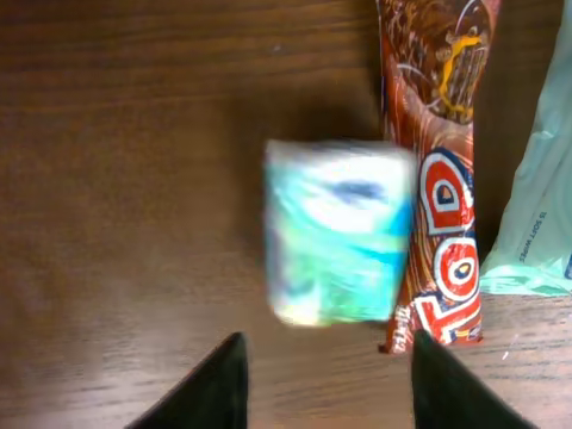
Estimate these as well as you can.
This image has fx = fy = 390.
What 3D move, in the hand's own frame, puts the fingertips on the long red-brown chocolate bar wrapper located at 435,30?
1.4 inches right, 2.8 inches up, 2.9 inches forward
